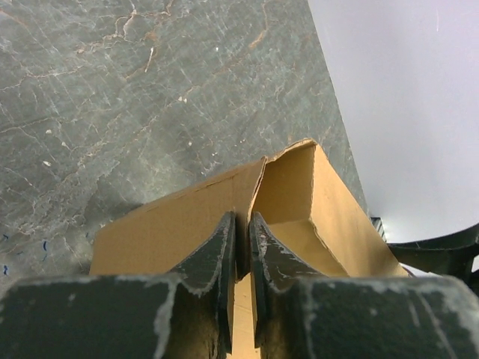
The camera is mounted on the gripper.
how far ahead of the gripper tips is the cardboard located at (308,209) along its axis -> Looks like 0.018 m.
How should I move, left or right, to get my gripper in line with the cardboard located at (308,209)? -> I'm going with right.
